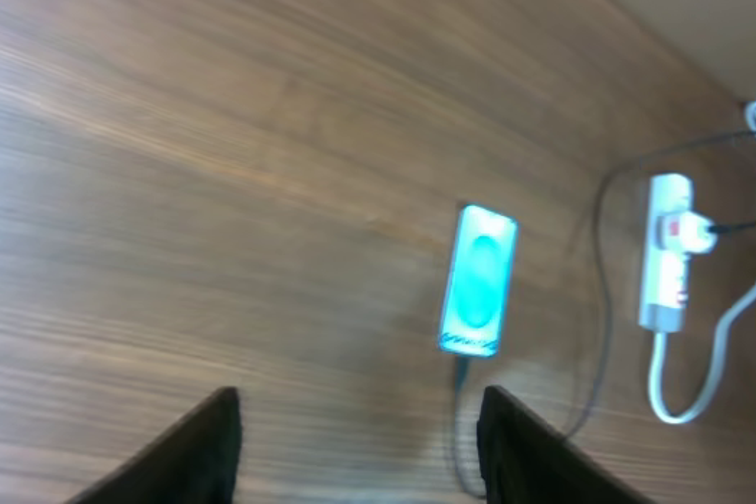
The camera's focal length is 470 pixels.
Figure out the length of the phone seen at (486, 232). 14.7 centimetres
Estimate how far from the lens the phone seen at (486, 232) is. 47.3 centimetres
